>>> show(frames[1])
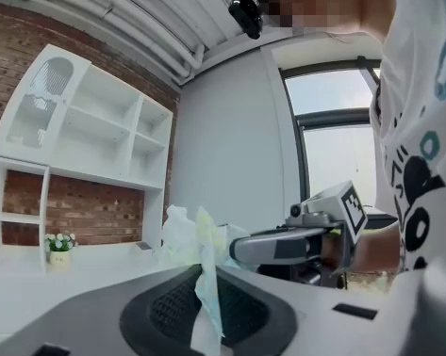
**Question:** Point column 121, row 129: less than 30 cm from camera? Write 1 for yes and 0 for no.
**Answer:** 0

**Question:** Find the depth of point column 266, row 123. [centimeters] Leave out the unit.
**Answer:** 104.5

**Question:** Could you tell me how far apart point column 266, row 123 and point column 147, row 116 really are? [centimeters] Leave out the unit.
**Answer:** 94.9

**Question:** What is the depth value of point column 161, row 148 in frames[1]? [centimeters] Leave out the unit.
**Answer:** 102.7

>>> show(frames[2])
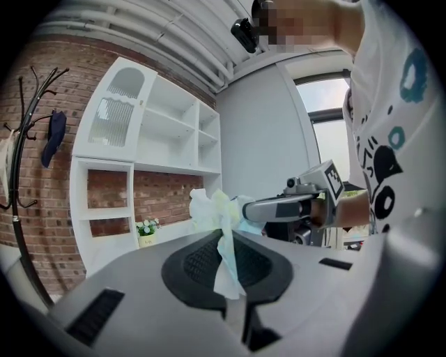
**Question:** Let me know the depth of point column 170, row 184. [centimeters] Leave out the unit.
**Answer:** 88.0

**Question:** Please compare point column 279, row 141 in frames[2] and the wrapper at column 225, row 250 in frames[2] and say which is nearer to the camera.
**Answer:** wrapper at column 225, row 250 in frames[2]

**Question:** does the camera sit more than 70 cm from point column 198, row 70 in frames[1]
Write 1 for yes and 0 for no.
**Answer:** 1

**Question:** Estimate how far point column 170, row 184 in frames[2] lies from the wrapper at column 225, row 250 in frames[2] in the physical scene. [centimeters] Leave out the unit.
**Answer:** 91.7

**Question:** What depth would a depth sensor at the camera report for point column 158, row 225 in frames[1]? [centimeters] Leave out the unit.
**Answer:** 91.5

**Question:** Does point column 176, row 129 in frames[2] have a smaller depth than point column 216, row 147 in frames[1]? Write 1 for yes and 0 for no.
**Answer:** 1

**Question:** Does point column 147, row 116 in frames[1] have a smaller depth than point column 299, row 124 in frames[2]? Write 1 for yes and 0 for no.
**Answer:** 0

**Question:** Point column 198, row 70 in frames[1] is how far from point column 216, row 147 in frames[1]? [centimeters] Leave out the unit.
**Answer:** 98.9

